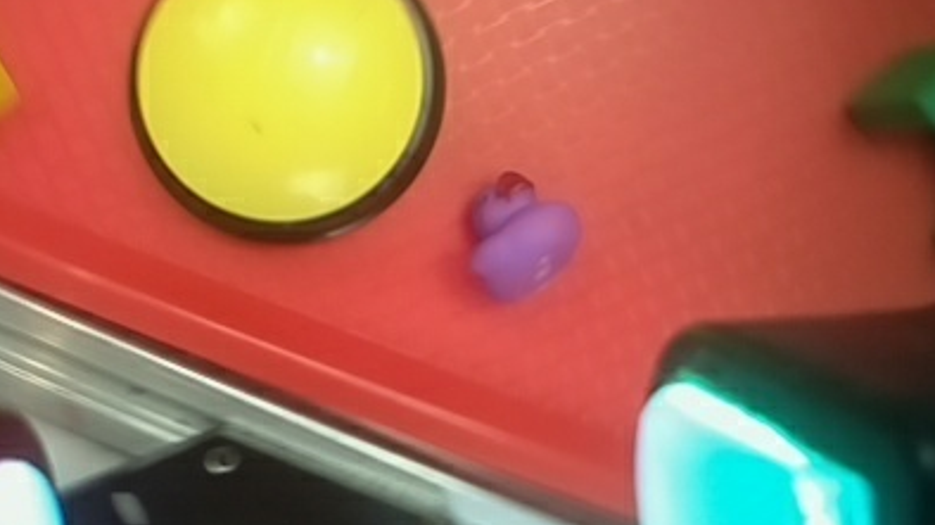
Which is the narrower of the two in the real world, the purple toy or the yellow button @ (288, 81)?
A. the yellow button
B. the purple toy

B

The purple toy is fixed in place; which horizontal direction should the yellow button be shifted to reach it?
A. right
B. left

A

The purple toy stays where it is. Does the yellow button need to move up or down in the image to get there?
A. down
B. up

A

